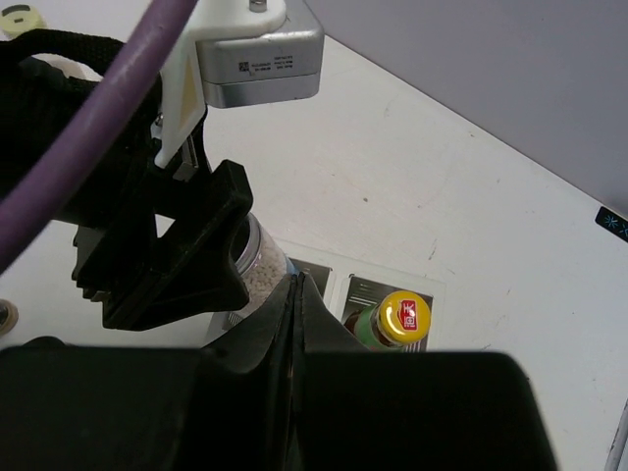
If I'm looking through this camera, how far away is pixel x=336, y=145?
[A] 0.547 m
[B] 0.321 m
A
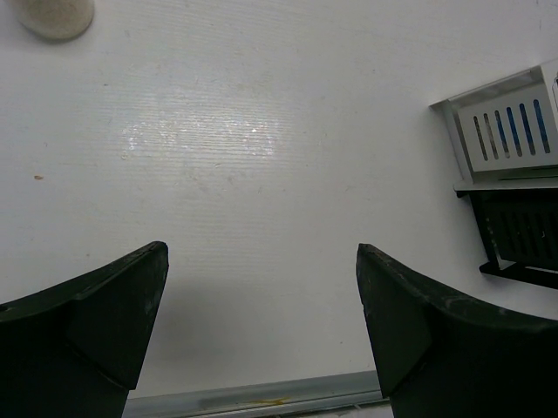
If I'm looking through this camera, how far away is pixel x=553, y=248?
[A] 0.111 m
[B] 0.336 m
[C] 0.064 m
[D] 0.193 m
B
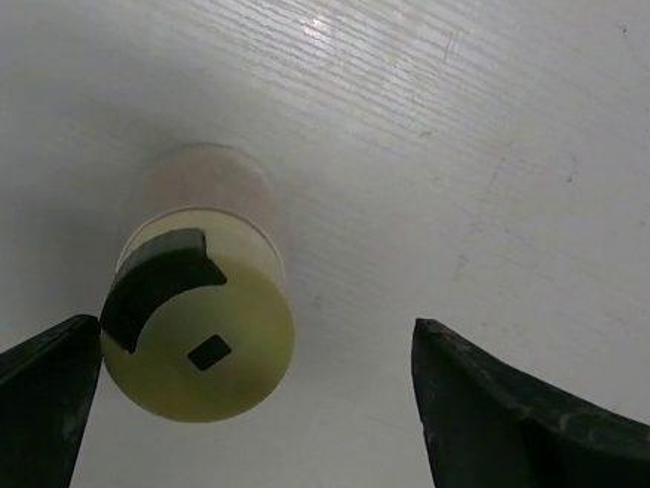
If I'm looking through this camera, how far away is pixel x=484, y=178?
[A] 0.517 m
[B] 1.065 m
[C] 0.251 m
C
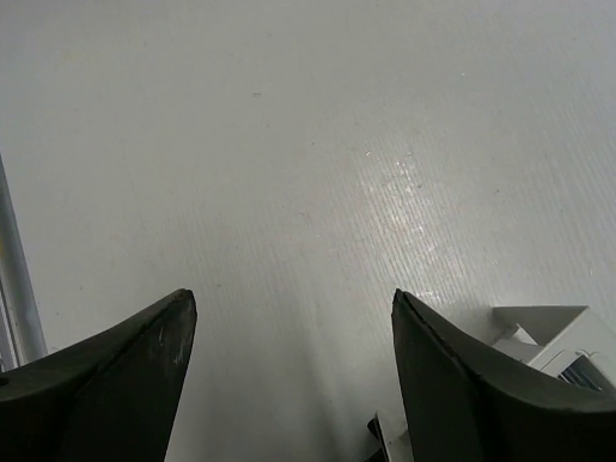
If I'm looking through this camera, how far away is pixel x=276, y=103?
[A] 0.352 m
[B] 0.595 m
A
